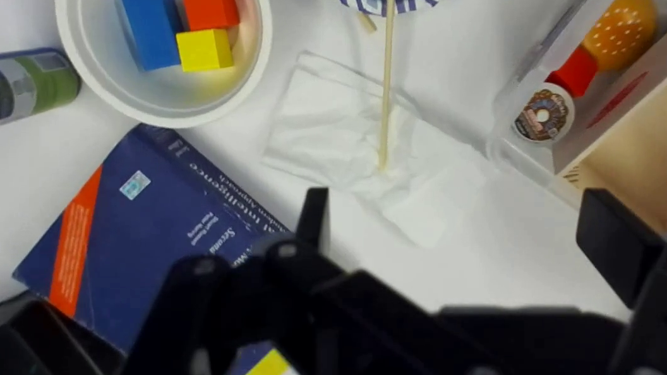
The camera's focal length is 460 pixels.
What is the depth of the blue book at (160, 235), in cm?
41.8
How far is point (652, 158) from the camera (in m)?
0.40
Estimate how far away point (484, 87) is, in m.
0.40
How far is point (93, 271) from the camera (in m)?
0.40
